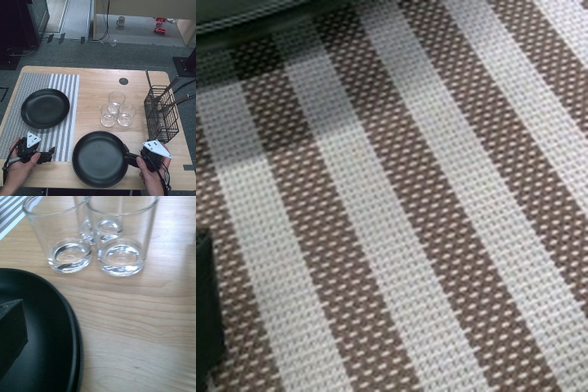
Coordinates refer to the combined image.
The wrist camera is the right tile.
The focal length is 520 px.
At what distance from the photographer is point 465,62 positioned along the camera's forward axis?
12.8cm

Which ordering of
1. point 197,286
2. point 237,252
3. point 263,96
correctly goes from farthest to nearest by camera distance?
point 263,96
point 237,252
point 197,286

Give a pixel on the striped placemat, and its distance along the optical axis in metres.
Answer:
[484, 233], 0.105 metres

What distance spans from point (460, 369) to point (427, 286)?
0.017 metres

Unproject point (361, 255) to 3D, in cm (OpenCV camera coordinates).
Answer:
(-0.6, 1.2, 10.4)

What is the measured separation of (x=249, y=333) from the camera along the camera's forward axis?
0.097 meters

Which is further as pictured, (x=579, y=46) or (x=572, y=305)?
(x=579, y=46)

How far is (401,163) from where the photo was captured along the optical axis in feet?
0.376

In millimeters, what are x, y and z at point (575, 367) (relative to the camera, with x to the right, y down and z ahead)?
(33, 31, 91)

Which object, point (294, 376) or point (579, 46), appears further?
point (579, 46)

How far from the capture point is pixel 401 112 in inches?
4.78

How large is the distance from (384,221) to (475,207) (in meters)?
0.019

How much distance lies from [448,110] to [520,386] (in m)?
0.063

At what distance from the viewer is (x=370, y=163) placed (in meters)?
0.115

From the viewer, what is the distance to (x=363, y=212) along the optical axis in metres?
0.109

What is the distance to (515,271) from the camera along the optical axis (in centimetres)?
10.1

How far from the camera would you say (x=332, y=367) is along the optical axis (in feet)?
0.305

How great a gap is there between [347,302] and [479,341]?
0.026 meters
